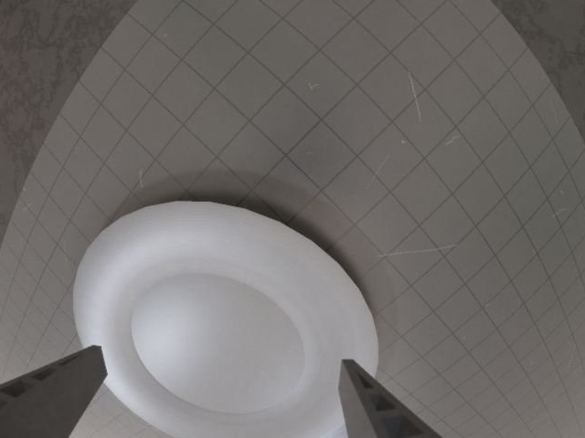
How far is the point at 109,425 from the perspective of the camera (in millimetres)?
284

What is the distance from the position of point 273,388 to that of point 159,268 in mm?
134

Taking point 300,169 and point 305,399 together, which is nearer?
point 300,169

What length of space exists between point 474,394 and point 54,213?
1.339 ft

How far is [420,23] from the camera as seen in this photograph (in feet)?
0.538

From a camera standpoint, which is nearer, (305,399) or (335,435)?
(305,399)

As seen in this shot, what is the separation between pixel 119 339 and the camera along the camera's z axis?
23.1cm

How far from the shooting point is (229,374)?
9.27 inches

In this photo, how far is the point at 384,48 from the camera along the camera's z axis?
17.0cm

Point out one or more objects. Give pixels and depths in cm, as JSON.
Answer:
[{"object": "plate", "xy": [221, 322], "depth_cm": 22.2}]

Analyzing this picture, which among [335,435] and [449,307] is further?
[335,435]

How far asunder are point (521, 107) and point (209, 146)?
21.4cm

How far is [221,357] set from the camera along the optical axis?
23.1 centimetres

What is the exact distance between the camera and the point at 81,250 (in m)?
0.219

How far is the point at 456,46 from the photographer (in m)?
0.166

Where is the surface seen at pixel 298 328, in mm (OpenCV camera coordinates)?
(5, 78, 218)

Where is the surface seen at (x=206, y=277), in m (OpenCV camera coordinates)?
(-0.059, 0.041, 0.212)

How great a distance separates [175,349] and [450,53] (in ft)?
0.968
